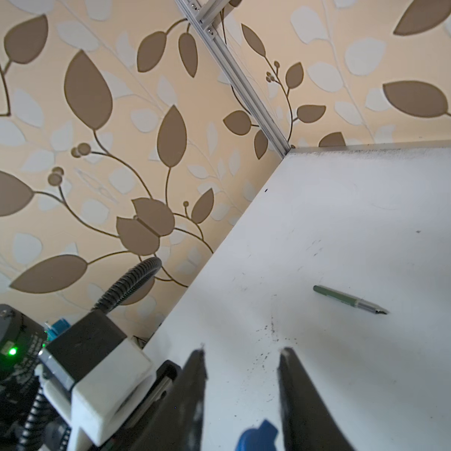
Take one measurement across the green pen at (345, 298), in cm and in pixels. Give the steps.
Actual size ≈ 11.8 cm
Edges: (313, 287), (388, 313)
Size in pixels = sqrt((388 - 313)^2 + (313 - 287)^2) = 79 px
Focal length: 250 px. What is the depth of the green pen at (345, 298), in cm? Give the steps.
Depth = focal length * actual size / size in pixels = 250 * 11.8 / 79 = 37.3 cm
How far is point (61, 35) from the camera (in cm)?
54.2
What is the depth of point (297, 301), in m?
0.460
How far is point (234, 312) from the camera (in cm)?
54.2
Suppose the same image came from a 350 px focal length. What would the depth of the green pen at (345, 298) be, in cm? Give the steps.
Depth = focal length * actual size / size in pixels = 350 * 11.8 / 79 = 52.3 cm
